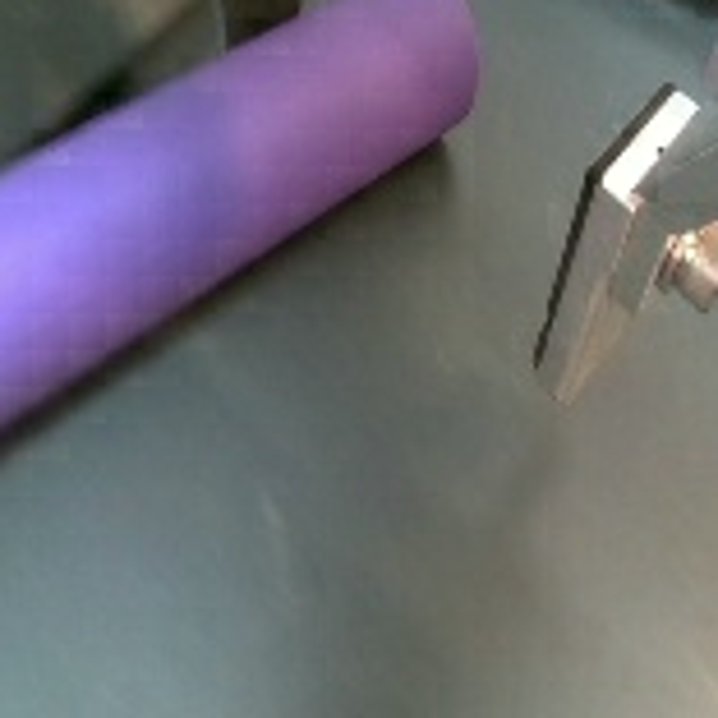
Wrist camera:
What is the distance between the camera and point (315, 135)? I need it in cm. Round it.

Around 15 cm.

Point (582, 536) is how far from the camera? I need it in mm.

Around 138 mm.

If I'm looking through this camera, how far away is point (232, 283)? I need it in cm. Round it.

Roughly 16 cm from the viewpoint.

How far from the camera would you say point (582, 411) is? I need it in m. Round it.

The depth is 0.15 m.

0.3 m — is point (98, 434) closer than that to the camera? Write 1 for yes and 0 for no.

1

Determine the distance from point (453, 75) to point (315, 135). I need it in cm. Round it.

4 cm

